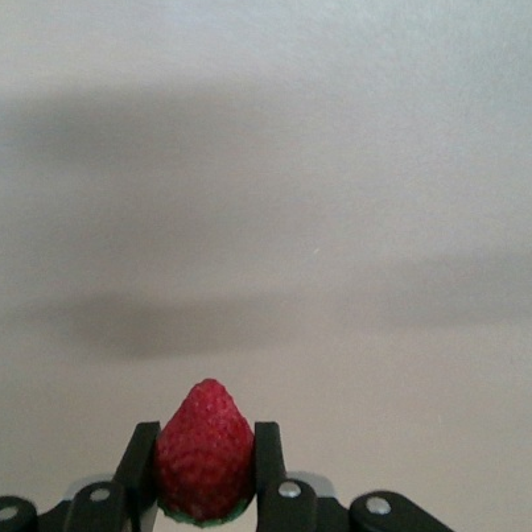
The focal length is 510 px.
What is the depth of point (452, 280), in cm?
25.0
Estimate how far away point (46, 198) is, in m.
0.23
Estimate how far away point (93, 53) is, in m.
0.21
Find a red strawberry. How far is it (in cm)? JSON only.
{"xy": [203, 445], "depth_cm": 13.5}
